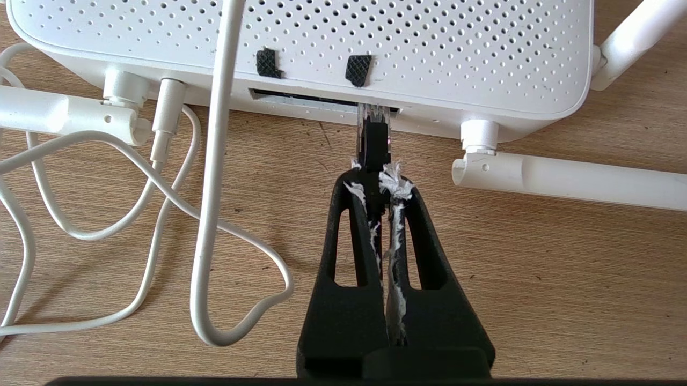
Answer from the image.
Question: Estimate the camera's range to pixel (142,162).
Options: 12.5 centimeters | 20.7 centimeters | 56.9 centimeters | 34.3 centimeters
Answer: 12.5 centimeters

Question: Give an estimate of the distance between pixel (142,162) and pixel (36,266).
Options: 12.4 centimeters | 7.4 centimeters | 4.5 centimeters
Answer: 7.4 centimeters

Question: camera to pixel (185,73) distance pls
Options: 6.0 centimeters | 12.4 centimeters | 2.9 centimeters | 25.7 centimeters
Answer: 12.4 centimeters

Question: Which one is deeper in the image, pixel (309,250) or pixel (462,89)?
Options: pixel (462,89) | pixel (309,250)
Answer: pixel (309,250)

